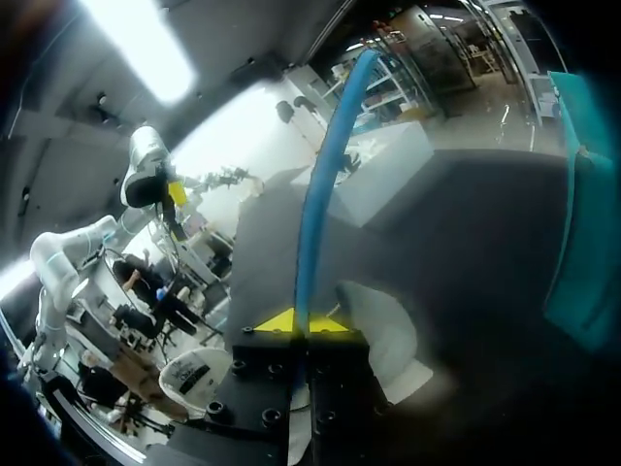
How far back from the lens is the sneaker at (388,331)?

119 mm

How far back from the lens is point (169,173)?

282 mm

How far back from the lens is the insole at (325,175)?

74 mm

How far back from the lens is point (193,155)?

3794 mm

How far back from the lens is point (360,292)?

128 mm

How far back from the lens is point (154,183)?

303 mm

